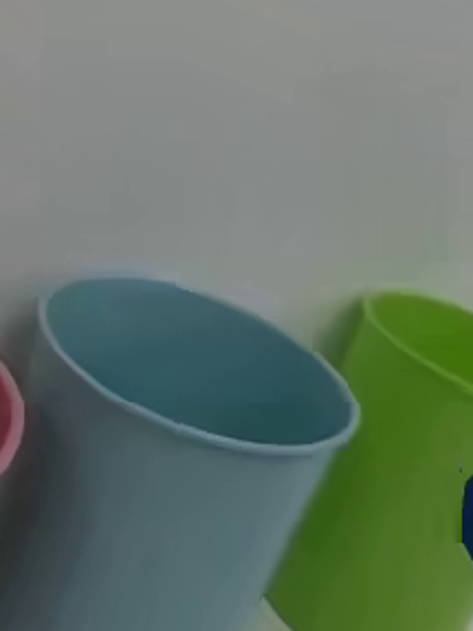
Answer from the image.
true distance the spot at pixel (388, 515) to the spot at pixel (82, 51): 35.0 centimeters
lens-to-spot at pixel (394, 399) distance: 55.9 centimeters
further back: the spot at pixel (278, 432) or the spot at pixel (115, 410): the spot at pixel (278, 432)
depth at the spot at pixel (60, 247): 45.7 centimeters
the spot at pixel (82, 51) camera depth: 40.9 centimeters
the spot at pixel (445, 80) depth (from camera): 56.0 centimeters
